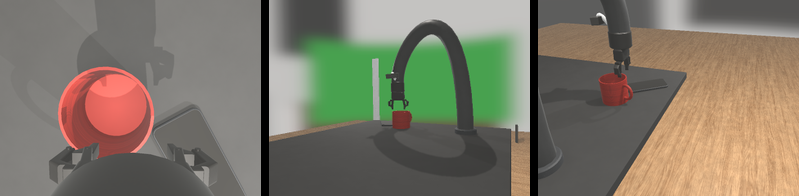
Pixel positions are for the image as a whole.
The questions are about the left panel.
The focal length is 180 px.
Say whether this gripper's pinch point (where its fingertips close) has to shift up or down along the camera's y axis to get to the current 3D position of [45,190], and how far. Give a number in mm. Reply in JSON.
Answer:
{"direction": "down", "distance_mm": 91}

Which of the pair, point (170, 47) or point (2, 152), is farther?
point (2, 152)

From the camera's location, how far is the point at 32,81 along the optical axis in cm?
25.2

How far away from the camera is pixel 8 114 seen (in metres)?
0.257

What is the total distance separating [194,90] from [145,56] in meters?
0.081

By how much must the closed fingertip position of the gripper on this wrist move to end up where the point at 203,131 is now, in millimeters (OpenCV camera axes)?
(96, -1, 78)

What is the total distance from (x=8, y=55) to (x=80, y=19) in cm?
11.2

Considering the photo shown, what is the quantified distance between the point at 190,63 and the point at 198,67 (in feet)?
0.041

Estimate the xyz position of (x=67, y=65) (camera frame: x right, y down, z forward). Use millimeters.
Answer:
(-88, -46, 248)

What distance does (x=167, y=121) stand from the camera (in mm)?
243

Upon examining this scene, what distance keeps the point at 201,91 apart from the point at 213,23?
0.296 ft

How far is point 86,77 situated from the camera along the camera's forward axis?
7.14 inches

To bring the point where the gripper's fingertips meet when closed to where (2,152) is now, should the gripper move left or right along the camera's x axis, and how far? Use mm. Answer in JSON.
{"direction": "left", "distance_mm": 190}

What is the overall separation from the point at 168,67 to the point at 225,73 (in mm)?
77

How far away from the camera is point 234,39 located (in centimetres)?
23.7

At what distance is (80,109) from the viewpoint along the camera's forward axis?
0.739 feet

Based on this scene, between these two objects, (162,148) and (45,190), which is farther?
(45,190)

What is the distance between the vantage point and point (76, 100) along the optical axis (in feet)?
0.687

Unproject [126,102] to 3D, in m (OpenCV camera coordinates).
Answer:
(-0.005, 0.006, 0.245)

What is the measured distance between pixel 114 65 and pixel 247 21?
185 mm

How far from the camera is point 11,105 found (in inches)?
10.06

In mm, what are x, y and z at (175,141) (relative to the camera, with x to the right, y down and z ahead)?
(61, 60, 242)

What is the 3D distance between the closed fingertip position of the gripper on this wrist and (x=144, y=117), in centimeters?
8.5

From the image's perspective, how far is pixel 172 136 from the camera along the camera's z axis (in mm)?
242
